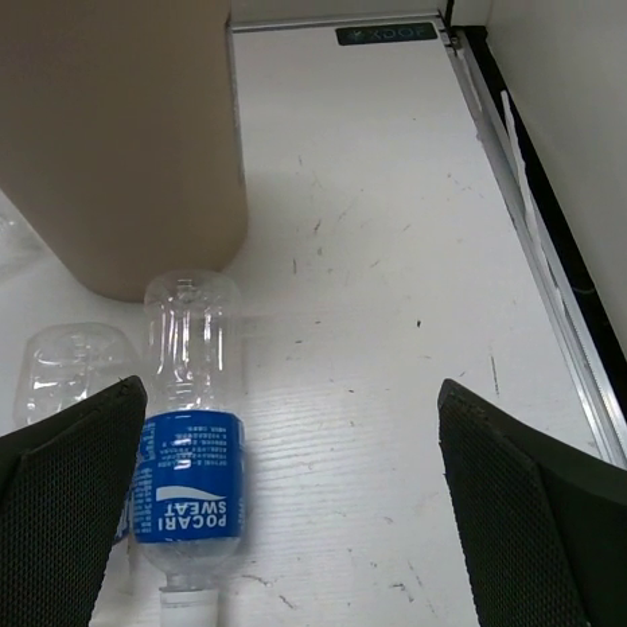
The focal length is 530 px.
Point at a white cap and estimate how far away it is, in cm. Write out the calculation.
Pixel: (187, 612)
Edge pixels: (160, 612), (217, 612)
Apparent span = 217 − 160 = 57 px
Real span ≈ 3.0 cm
Distance = focal length × real span ÷ apparent span = 530 × 3.0 ÷ 57 = 27.9 cm
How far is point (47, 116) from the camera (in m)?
0.248
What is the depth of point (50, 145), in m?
0.265
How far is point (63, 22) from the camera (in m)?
0.212
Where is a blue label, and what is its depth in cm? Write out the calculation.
Pixel: (187, 483)
Edge pixels: (187, 412), (187, 540)
Apparent span = 540 − 412 = 128 px
Real span ≈ 6.8 cm
Distance = focal length × real span ÷ apparent span = 530 × 6.8 ÷ 128 = 28.2 cm
